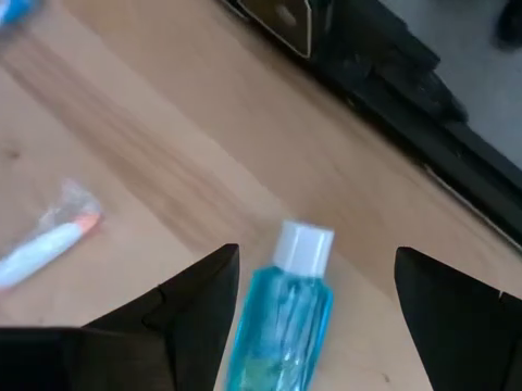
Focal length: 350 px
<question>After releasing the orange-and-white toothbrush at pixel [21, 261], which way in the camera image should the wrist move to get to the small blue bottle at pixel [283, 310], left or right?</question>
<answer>Right.</answer>
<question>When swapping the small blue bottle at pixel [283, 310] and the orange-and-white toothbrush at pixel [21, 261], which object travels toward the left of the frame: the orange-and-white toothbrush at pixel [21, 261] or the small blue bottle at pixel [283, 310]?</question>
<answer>The small blue bottle.</answer>
